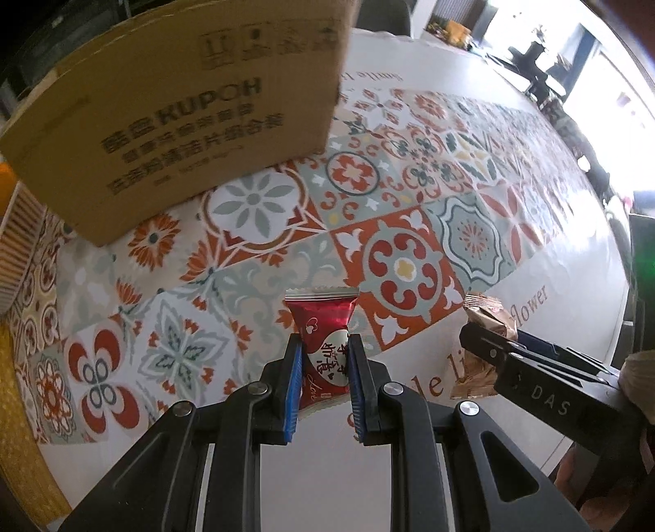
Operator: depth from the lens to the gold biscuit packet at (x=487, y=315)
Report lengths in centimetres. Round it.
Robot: 15 centimetres
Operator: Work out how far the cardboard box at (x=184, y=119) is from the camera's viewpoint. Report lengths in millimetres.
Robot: 110 millimetres
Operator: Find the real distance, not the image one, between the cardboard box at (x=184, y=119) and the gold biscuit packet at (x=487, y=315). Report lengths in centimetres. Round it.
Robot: 23 centimetres
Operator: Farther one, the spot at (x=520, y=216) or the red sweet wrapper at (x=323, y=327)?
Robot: the spot at (x=520, y=216)
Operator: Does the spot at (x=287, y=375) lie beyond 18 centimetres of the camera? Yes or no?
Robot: no
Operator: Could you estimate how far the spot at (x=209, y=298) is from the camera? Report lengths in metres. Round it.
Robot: 0.17 metres
